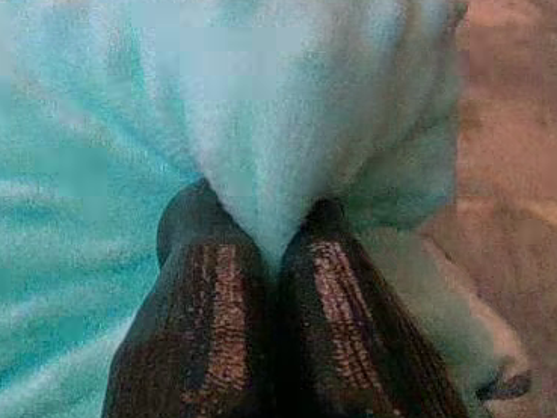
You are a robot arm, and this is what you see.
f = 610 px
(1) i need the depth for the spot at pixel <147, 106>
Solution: roughly 9.8 centimeters
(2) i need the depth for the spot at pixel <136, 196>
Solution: roughly 10.6 centimeters
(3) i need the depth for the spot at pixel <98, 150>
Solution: roughly 10.5 centimeters
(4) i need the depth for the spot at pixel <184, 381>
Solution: roughly 6.0 centimeters
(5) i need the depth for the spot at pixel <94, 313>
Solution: roughly 11.0 centimeters
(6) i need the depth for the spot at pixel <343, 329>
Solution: roughly 6.6 centimeters
